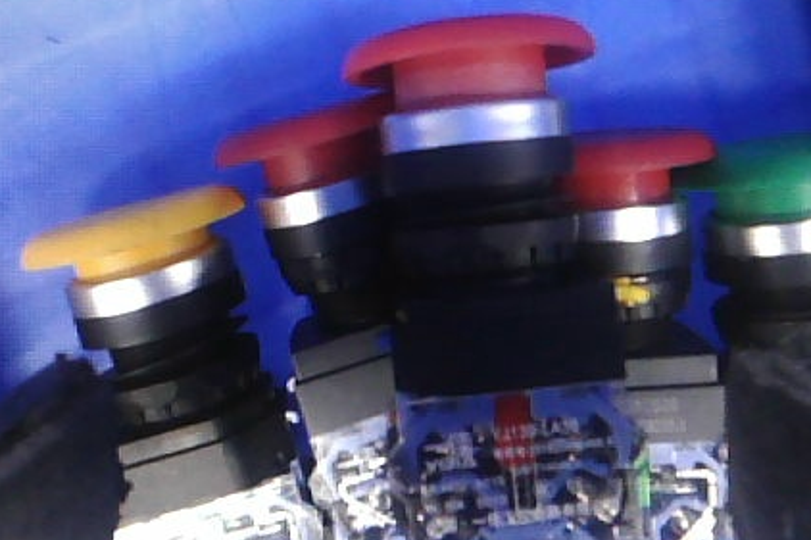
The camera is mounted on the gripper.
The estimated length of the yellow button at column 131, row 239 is 3.4 cm.
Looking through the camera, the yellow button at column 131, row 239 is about 14.8 cm away.
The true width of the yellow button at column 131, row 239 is 1.1 cm.
